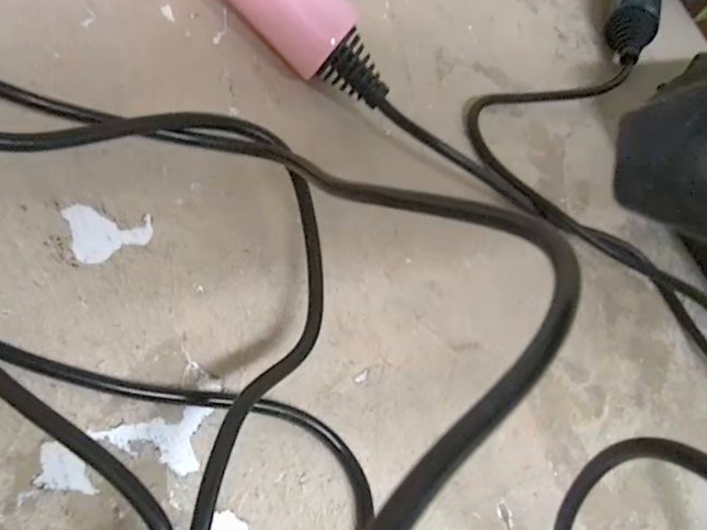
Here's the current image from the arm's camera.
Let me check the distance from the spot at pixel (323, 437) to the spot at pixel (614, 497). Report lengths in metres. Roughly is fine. 0.14
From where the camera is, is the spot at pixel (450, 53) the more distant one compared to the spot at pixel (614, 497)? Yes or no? yes
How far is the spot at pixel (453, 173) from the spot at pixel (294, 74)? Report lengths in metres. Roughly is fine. 0.09
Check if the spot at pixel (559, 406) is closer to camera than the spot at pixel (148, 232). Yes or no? no
